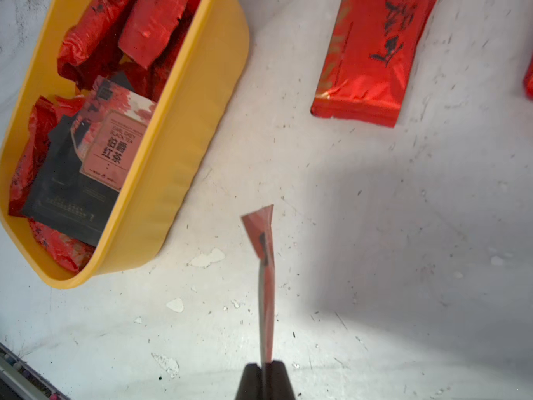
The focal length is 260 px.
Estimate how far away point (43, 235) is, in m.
0.203
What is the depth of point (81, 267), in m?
0.186
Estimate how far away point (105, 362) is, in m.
0.249
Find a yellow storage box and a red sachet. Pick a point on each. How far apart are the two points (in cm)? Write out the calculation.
Yellow storage box: pixel (213, 54), depth ≈ 16.5 cm
Red sachet: pixel (363, 80), depth ≈ 15.8 cm
Offset across the image ≈ 9.4 cm
Depth offset = 16.5 - 15.8 = 0.7 cm
Distance = sqrt(offset across the image^2 + depth offset^2) = sqrt(9.4^2 + 0.7^2) = 9.4 cm
